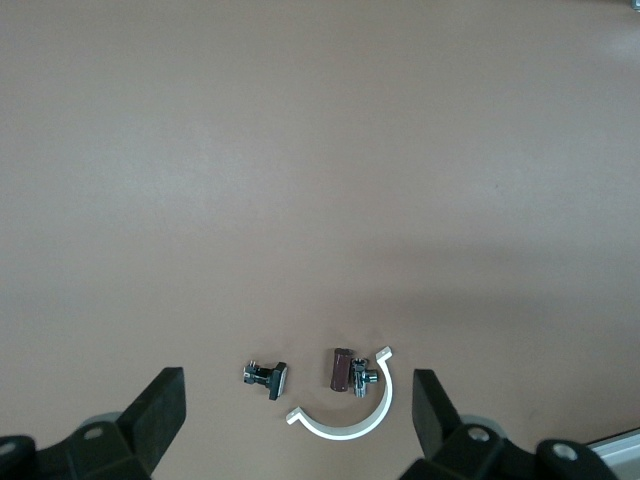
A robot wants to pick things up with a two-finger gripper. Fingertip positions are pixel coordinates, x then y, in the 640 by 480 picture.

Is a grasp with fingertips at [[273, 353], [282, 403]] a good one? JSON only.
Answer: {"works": true}

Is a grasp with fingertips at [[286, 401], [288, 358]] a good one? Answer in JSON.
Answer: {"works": false, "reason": "slips"}

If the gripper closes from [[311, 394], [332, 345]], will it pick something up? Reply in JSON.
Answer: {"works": false, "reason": "slips"}

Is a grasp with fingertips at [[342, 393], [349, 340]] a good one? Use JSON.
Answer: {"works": true}

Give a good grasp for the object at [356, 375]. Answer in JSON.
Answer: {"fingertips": [[325, 362], [372, 387]]}

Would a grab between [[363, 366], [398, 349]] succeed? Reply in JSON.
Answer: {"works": false, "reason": "off_balance"}

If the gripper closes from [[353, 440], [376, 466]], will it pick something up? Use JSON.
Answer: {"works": false, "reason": "misses"}

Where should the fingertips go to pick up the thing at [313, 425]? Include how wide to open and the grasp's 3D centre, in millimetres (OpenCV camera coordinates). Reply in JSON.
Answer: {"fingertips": [[367, 405], [382, 424]], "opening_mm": 41, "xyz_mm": [84, 276, 626]}

